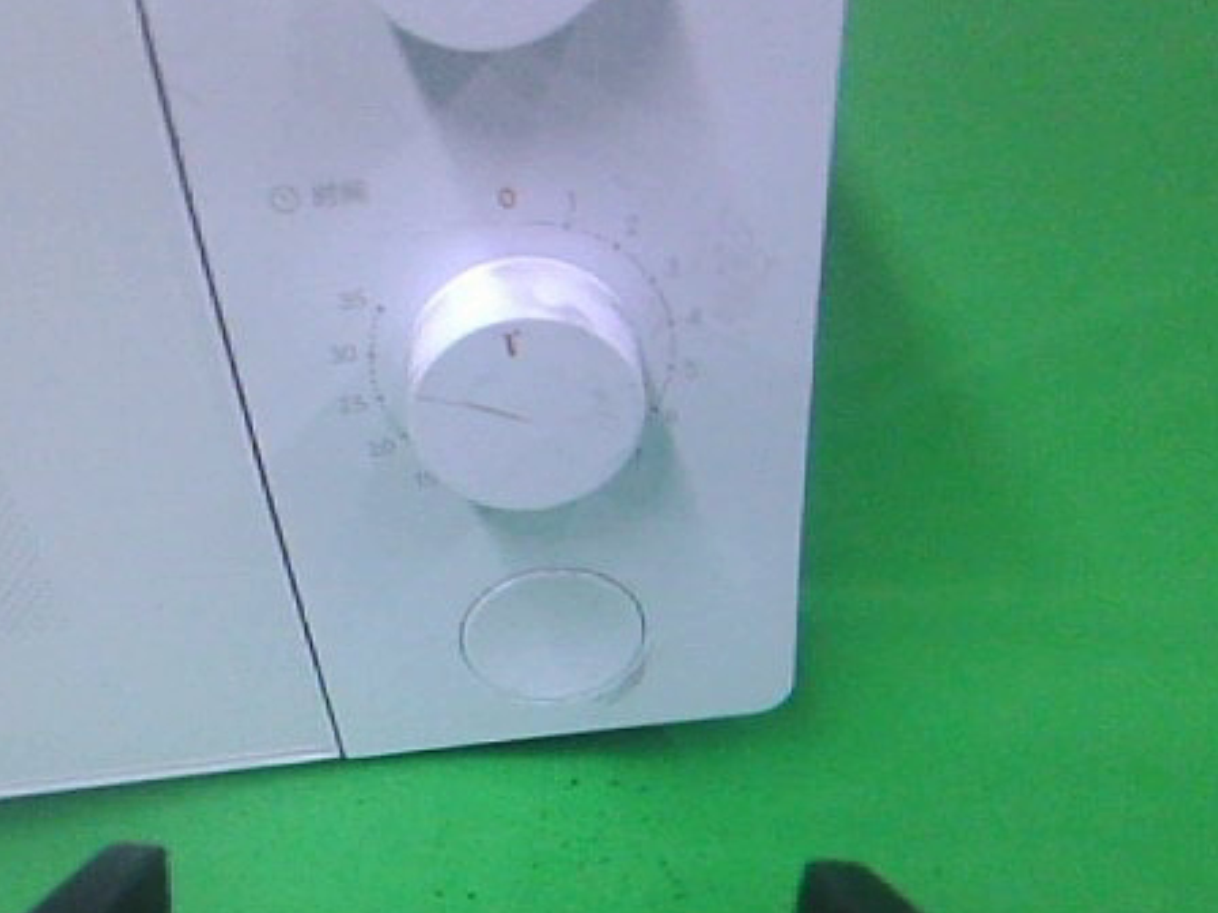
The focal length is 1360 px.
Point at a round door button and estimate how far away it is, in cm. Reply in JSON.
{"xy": [558, 642], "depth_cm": 25.5}
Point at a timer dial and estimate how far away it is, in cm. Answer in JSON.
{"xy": [531, 381], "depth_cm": 19.9}
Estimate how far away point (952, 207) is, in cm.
46.0
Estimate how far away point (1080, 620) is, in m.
0.311
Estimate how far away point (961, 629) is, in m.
0.311
